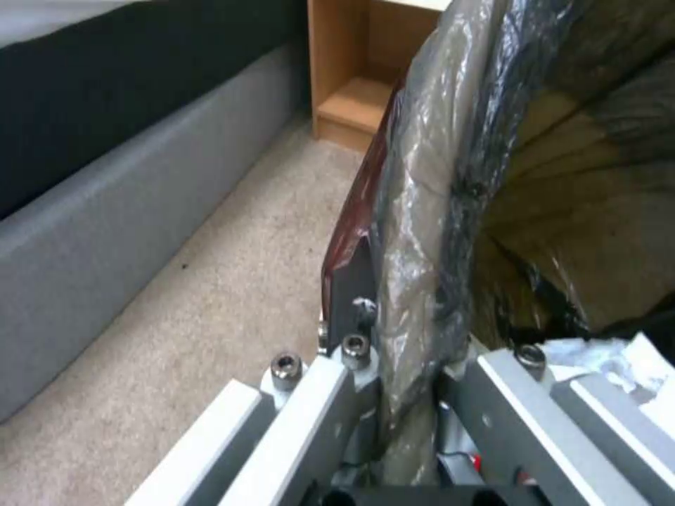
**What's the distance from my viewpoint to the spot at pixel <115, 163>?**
48.1 cm

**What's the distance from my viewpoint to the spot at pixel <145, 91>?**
50.1 cm

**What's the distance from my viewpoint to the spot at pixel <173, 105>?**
54.8 cm

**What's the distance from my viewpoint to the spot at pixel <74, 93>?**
42.3 cm

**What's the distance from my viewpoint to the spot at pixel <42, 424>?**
45.8 cm

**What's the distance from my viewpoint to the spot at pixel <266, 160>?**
82.4 cm

